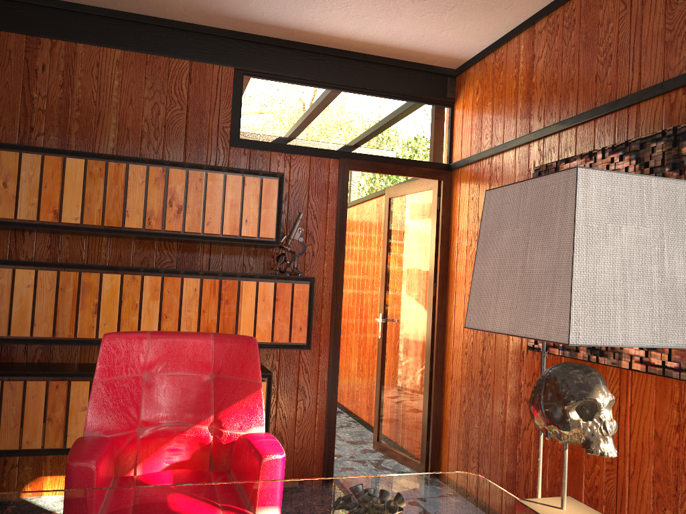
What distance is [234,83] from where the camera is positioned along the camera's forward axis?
339 centimetres

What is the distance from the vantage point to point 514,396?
2963 mm

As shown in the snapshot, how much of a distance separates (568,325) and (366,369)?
4.24 meters

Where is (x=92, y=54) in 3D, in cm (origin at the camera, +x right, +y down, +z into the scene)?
(-134, -108, 317)

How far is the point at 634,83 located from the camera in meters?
2.33

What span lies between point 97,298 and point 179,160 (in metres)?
0.90

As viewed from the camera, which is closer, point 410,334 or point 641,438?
point 641,438

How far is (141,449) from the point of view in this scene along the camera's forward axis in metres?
2.11

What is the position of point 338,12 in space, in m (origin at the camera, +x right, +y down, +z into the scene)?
(-0.02, -1.27, 3.08)

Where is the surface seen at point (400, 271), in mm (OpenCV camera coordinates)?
(405, 101, 4147)

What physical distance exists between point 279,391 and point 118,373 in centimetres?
144

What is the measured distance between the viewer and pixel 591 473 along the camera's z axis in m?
2.42

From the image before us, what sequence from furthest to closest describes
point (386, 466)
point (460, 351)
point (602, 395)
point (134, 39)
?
point (386, 466) → point (460, 351) → point (134, 39) → point (602, 395)

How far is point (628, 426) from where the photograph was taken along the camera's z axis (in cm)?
225

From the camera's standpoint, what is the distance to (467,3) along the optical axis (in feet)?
9.56

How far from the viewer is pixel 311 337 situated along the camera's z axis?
3163 millimetres

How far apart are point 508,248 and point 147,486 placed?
1069mm

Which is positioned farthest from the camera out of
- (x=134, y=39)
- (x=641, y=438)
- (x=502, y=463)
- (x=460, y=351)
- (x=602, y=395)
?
(x=460, y=351)

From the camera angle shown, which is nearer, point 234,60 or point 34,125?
point 34,125

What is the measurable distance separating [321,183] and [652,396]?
2078 mm

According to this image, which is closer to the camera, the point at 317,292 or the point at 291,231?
the point at 291,231

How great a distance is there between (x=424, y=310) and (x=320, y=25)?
1852 mm

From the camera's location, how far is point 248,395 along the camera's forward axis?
7.04ft
